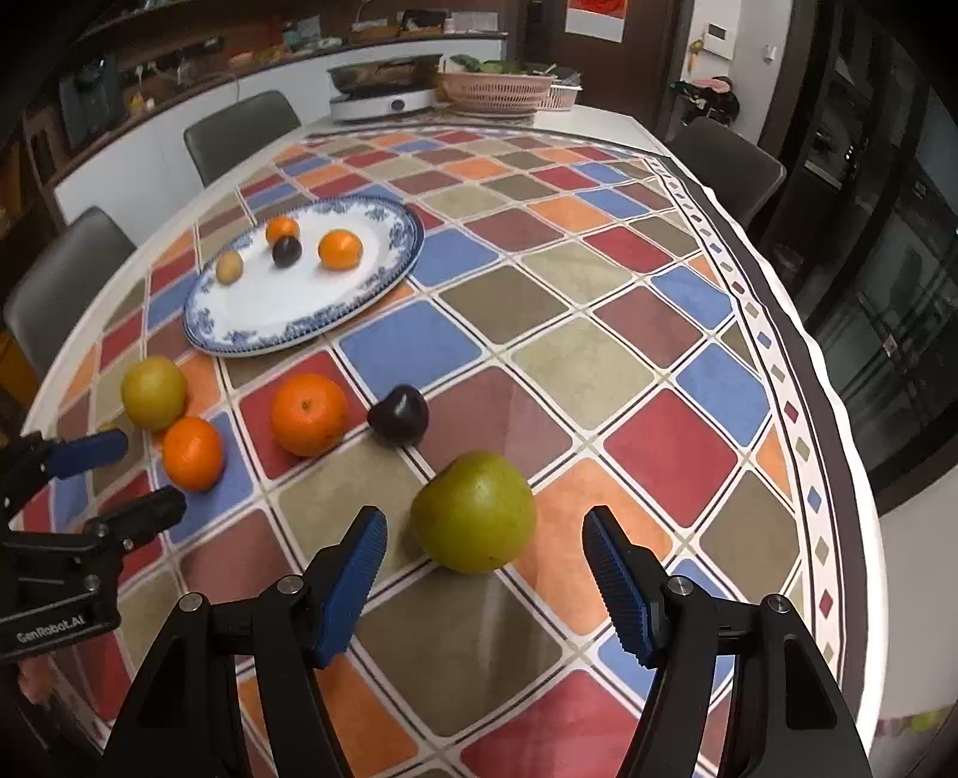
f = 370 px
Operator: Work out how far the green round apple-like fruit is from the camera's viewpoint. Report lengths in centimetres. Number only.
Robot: 12.3
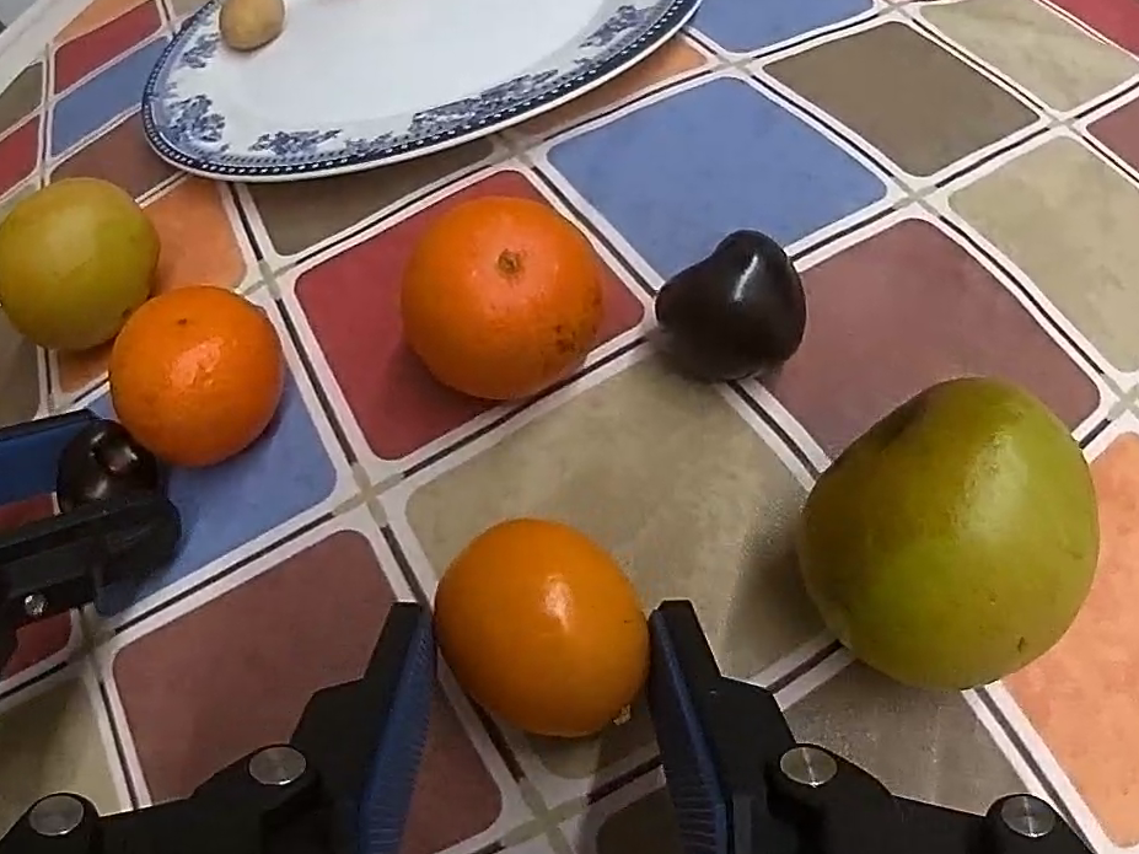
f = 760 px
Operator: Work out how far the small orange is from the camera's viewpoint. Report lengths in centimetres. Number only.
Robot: 10.7
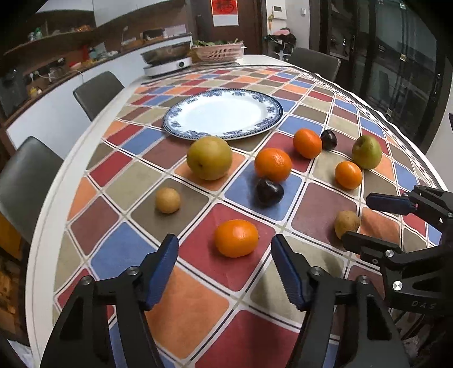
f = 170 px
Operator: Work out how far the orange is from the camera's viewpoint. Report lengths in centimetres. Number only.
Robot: 12.7
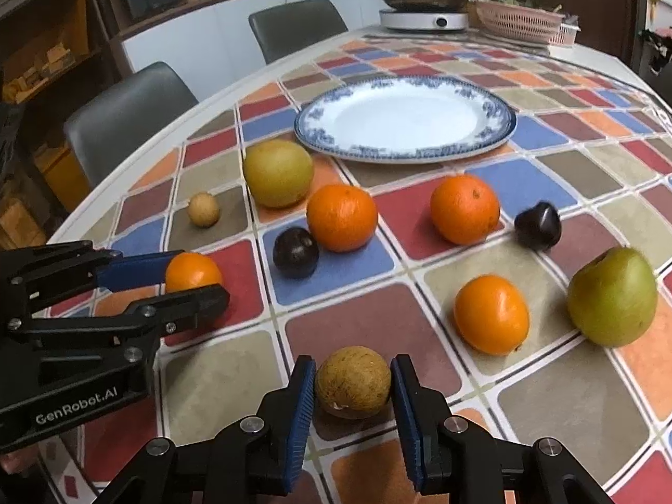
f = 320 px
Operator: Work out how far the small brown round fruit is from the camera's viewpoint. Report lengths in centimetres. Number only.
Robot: 10.5
